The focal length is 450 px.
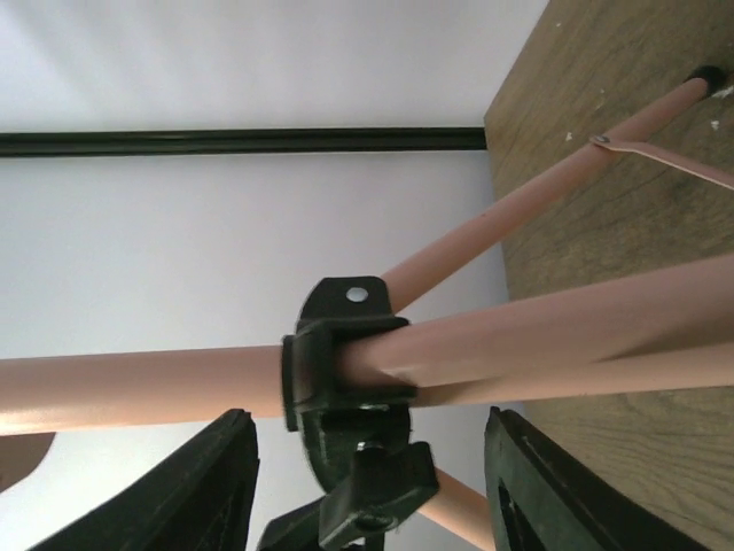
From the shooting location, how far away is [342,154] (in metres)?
0.76

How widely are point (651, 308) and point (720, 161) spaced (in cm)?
29.5

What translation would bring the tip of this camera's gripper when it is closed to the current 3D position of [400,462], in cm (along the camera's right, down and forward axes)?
(0.7, 0.8, 0.6)

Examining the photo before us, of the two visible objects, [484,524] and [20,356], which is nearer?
[484,524]

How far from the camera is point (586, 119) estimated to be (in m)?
0.44

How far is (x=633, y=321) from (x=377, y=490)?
6.2 cm

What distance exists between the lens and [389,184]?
2.471 feet

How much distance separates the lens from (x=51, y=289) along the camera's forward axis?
67.0 centimetres

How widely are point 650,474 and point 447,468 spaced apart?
331mm

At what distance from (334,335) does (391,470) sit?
0.03m

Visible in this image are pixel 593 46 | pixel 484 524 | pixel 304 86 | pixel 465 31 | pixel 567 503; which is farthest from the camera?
pixel 304 86

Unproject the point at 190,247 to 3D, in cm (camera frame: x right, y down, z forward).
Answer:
(-27.3, -4.4, 70.1)

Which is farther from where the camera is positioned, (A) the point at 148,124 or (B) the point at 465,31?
(A) the point at 148,124

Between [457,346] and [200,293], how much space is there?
65.6 cm

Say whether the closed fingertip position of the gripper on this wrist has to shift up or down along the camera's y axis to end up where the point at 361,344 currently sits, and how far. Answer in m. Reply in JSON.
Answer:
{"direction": "up", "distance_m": 0.019}

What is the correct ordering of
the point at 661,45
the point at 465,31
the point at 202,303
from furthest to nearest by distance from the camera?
the point at 202,303 → the point at 465,31 → the point at 661,45

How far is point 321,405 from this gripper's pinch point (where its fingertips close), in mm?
13

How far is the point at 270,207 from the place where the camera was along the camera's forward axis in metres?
0.73

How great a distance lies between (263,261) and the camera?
704mm

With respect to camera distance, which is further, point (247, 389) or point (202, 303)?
point (202, 303)

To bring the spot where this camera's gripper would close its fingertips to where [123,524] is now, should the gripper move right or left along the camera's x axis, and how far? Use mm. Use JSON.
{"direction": "left", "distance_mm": 32}

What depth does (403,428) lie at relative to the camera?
10.4cm

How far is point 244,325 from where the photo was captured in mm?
679

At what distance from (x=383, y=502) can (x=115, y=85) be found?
68.4 cm

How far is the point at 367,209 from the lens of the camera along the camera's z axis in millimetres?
739

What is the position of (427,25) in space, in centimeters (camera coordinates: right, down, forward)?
(7.5, -29.9, 53.3)

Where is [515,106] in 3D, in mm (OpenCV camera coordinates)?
(203, -228, 600)
